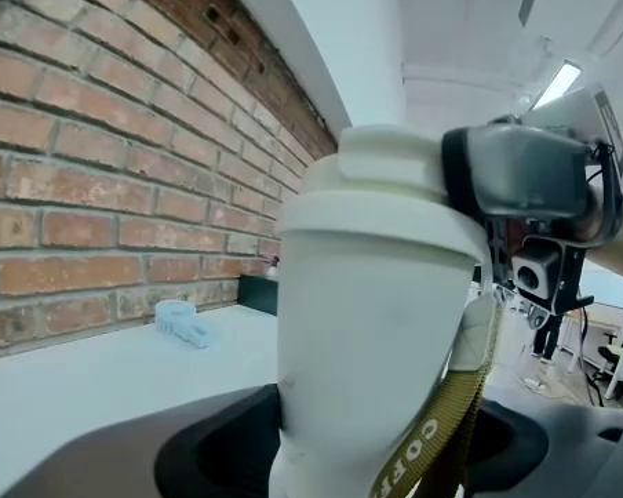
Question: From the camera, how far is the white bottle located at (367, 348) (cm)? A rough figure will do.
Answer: About 5 centimetres from the camera.

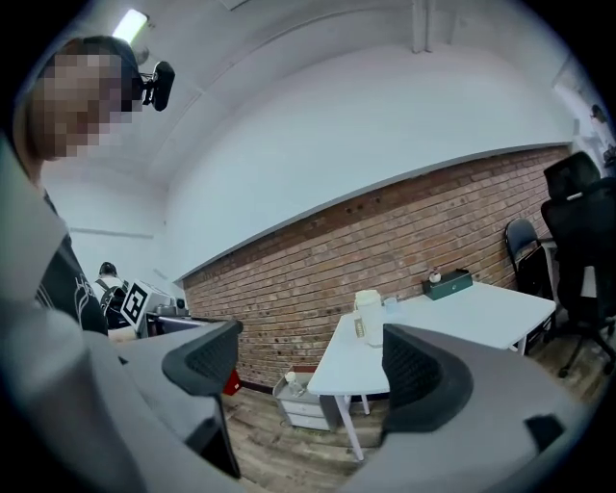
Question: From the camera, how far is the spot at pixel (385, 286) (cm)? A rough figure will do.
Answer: About 77 centimetres from the camera.

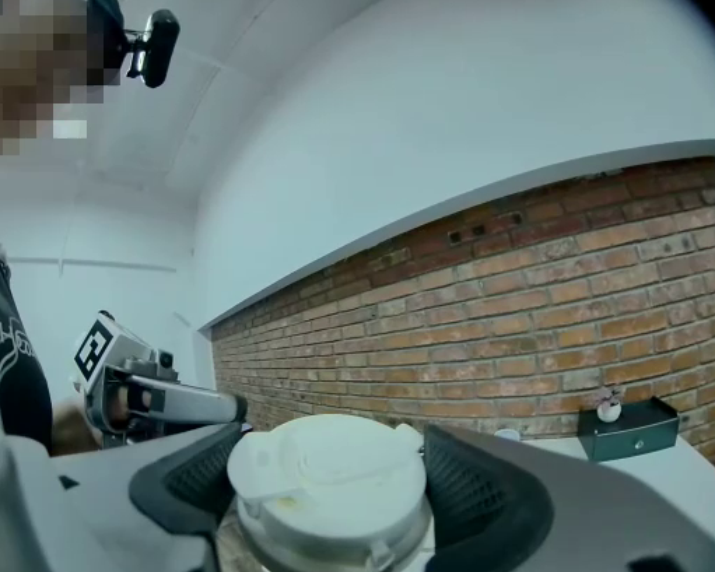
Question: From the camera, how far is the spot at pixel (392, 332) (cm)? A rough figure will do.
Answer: About 72 centimetres from the camera.

